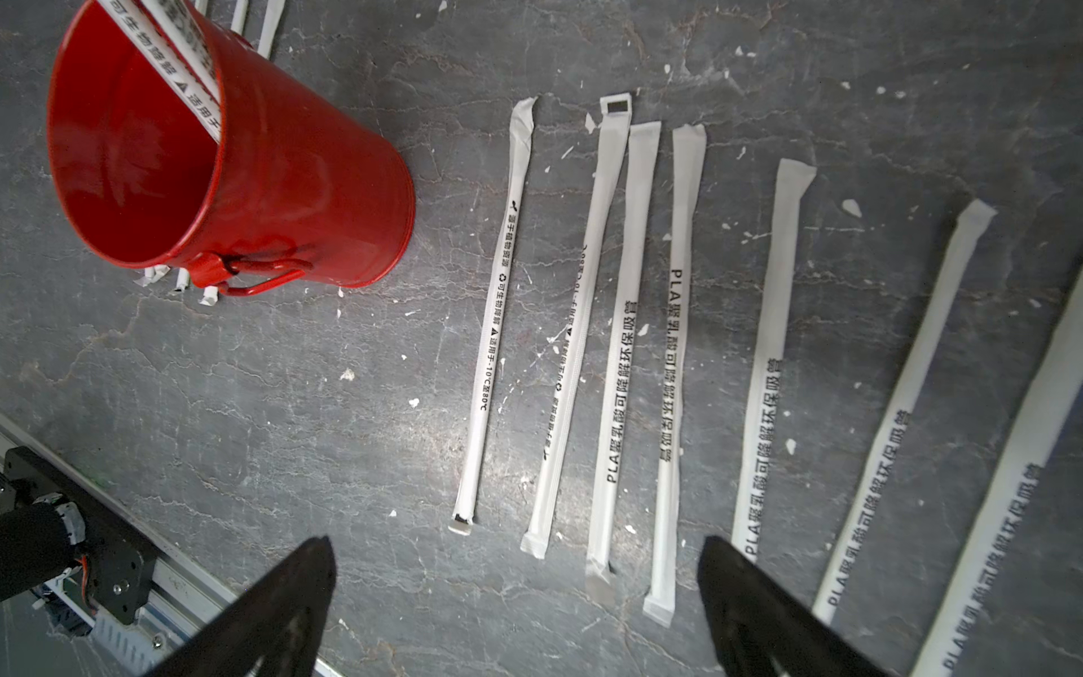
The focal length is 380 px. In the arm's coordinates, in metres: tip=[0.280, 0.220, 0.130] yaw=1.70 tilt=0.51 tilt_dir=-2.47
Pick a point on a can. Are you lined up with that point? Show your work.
Can: pixel (263, 176)
Spot straight below the gripper: (584, 431)
Error right in the picture ≈ -0.106 m
Error up in the picture ≈ 0.105 m
Picture right, in the arm's axes = (cos(yaw), sin(yaw)) = (cos(1.70), sin(1.70)) = (-0.129, 0.992)
Picture up, in the arm's axes = (-sin(yaw), cos(yaw)) = (-0.992, -0.129)
Move = error right × picture right + error up × picture up = -0.106 × (-0.129, 0.992) + 0.105 × (-0.992, -0.129) = (-0.090, -0.119) m
New position = tip + move = (0.280, 0.220) + (-0.090, -0.119) = (0.190, 0.101) m
Length of the move = √((-0.090)² + (-0.119)²) = 0.149 m
Lined up (within 0.02 m)? 0.149 ≥ 0.02, so no
